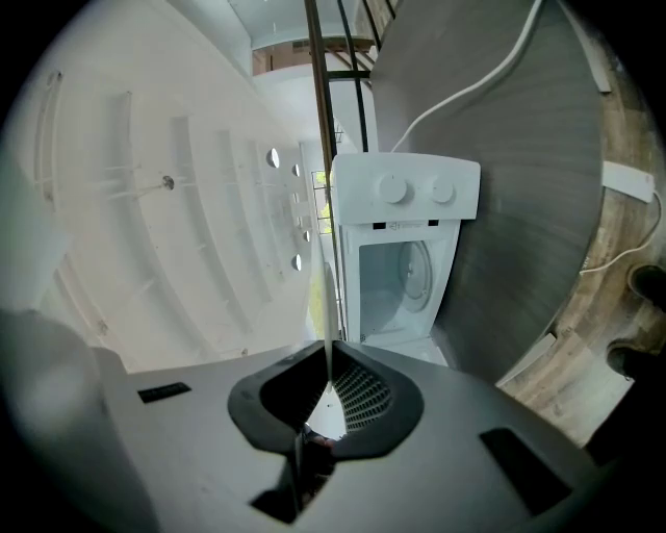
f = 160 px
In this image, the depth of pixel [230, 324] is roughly 3.4 metres.
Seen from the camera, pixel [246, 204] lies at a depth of 4.2 metres.
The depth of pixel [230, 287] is 3.5 metres.
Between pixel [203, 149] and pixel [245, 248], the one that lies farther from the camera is pixel [245, 248].
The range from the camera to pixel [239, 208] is 3.9 metres.
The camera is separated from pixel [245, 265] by 4.4 metres.
